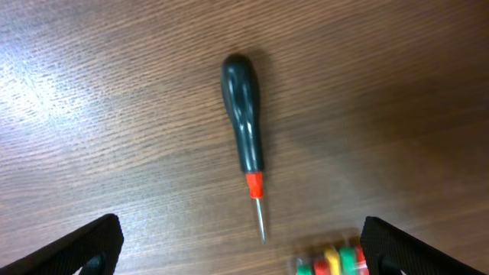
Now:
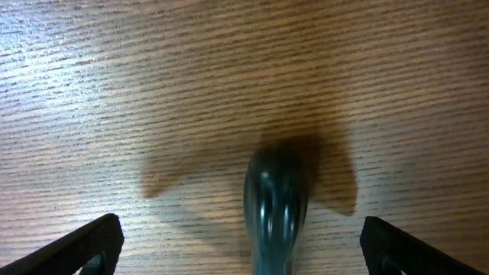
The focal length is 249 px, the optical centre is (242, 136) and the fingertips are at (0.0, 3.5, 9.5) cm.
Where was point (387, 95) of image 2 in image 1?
[295, 18]
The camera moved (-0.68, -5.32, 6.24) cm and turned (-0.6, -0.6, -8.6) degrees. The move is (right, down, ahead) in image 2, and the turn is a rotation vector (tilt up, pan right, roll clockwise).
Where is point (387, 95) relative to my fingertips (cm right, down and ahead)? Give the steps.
Same point in image 1: (295, 18)
Lens distortion: small
Without the rotation = (295, 18) rotated by (0.6, 0.6, 8.6) degrees = (315, 24)
Disparity in x = 315 - 387 = -72 px
Pixels from centre = 315 - 242 = 73 px
Depth = (focal length · move right - pixels from centre · move ahead) / disparity = (249 · (-0.68) - 73 · 6.24) / (-72) = (-169.32 - 455.52) / (-72) = -624.84 / (-72) = 8.7 cm
Right of the camera = (x - centre x) · depth / focal length = (387 - 242) · 8.7 / 249 = 5.1 cm
Down from the camera = (y - centre y) · depth / focal length = (95 - 136) · 8.7 / 249 = -1.4 cm
From the fingertips = (right, down, depth) - fingertips = (5.1, -1.4, 8.7) - (0.0, 3.5, 9.5) = (5.1, -4.9, -0.8) cm
Would closing now pinch that exact spot? no
